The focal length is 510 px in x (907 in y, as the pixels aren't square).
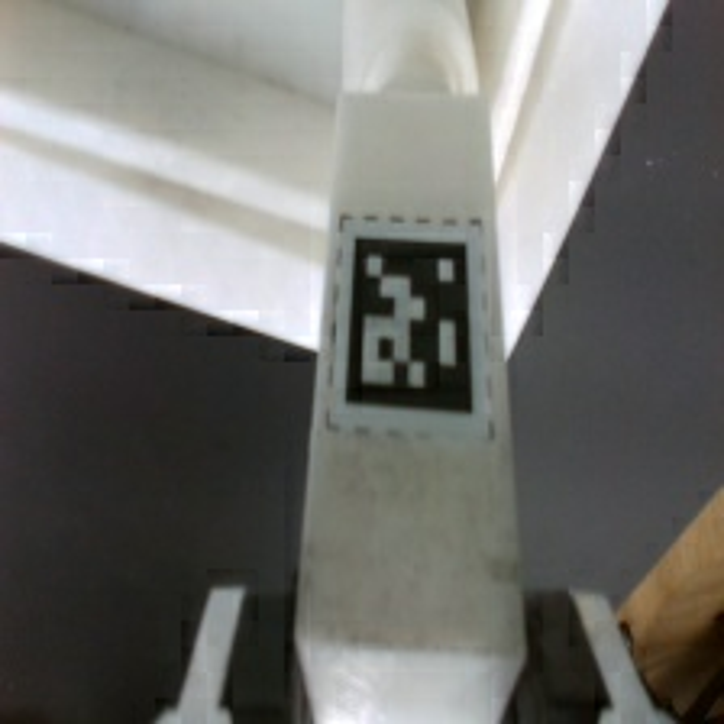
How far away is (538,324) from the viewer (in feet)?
0.651

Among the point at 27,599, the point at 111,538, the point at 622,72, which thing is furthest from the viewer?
the point at 27,599

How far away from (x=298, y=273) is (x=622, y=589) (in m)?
0.232

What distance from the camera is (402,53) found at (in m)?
0.119

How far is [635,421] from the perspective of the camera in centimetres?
22.5

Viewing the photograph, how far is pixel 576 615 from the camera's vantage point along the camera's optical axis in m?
0.080

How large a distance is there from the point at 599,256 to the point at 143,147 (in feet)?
0.495

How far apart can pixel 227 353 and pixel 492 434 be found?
0.149 m

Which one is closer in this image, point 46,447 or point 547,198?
point 547,198

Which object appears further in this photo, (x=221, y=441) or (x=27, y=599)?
(x=27, y=599)

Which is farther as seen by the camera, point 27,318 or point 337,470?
point 27,318

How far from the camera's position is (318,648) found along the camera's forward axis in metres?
0.067

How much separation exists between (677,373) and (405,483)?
0.607ft

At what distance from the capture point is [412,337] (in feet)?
0.260

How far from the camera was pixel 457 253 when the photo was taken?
0.084 m

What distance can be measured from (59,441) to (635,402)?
0.823 feet

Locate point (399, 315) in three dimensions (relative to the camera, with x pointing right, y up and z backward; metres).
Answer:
(0.005, 0.004, -0.081)

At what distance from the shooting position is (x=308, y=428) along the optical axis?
0.740 feet

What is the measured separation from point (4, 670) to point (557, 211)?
14.58 inches

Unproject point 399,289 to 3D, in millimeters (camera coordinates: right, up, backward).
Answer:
(5, 6, -82)

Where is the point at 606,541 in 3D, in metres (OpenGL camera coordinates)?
(0.124, -0.054, -0.267)

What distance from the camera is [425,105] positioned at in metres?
0.094

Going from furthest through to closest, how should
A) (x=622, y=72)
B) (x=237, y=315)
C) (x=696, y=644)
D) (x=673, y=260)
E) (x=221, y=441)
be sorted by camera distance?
1. (x=696, y=644)
2. (x=221, y=441)
3. (x=673, y=260)
4. (x=237, y=315)
5. (x=622, y=72)
